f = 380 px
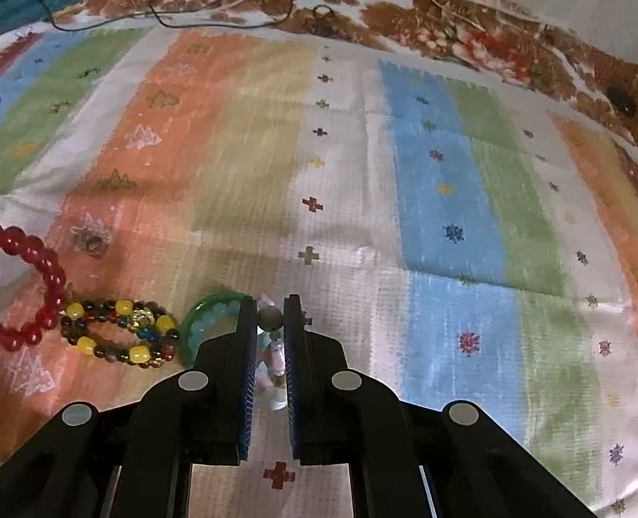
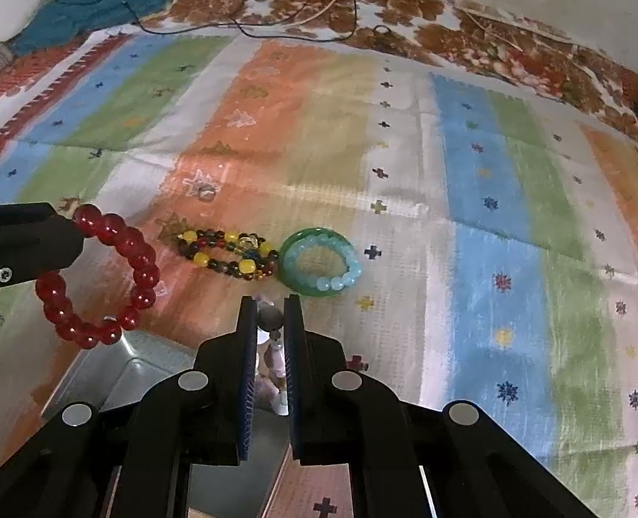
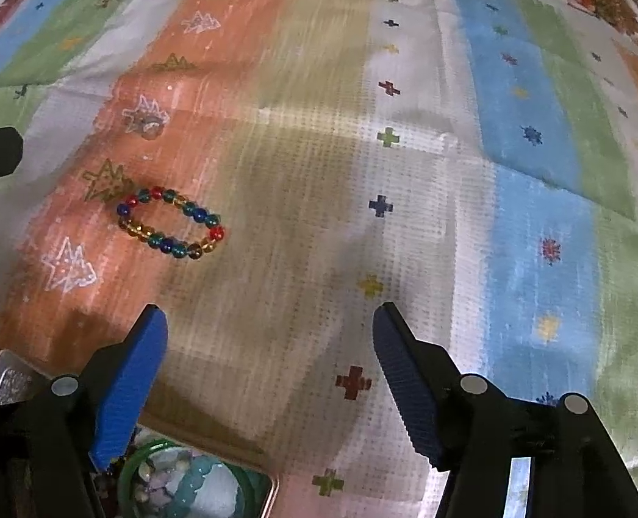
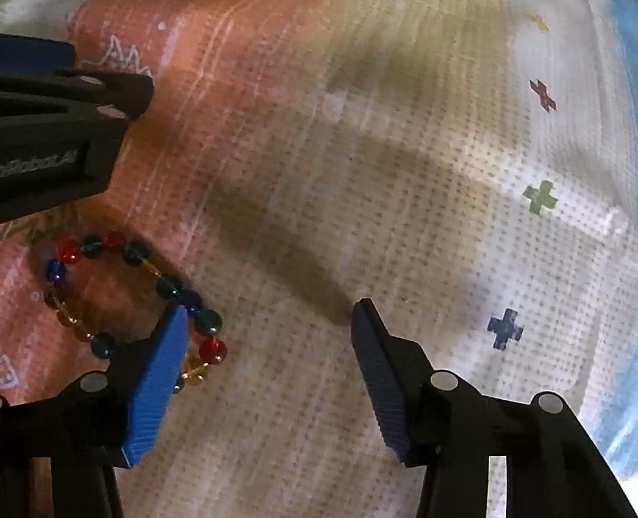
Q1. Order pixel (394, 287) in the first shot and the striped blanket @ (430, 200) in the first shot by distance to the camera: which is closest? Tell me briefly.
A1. Pretty sure it's pixel (394, 287) in the first shot.

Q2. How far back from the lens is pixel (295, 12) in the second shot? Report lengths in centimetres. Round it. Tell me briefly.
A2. Approximately 70 cm.

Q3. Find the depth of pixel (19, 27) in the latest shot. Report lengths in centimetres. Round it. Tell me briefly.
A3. About 12 cm.

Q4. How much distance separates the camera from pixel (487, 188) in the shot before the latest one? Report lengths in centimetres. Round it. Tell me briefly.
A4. Roughly 26 cm.

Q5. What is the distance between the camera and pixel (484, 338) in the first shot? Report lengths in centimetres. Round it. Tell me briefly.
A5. About 29 cm.

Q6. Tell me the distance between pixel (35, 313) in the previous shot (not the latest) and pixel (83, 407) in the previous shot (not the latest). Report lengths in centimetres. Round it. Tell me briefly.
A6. About 17 cm apart.

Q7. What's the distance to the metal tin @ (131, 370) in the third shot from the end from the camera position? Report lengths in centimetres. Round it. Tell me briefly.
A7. 25 cm or so.

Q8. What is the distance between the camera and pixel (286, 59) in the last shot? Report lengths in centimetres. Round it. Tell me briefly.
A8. I'd estimate 14 cm.

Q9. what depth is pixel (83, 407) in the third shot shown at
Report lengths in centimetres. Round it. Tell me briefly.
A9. Depth: 7 cm.

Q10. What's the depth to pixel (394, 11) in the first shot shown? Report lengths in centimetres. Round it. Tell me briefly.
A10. I'd say 62 cm.

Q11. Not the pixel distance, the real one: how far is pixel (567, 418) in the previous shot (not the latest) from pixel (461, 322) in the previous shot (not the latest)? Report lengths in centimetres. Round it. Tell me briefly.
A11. Looks like 15 cm.

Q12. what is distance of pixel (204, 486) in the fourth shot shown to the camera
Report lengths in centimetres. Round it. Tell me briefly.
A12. Pixel (204, 486) in the fourth shot shown sits about 11 cm away.

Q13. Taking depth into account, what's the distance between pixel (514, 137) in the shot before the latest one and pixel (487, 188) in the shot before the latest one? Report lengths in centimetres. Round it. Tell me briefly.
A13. That's roughly 8 cm.

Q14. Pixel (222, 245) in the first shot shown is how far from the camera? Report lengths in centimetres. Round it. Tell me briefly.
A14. About 30 cm from the camera.

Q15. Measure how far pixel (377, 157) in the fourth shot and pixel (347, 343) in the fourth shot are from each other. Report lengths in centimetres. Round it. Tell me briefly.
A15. Close to 7 cm.

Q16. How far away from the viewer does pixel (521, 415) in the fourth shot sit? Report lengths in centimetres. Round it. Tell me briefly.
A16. It's about 7 cm away.

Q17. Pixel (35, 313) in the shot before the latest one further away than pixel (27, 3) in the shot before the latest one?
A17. no

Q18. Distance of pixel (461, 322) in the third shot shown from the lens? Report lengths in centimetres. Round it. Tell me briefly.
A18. It's about 22 cm away.

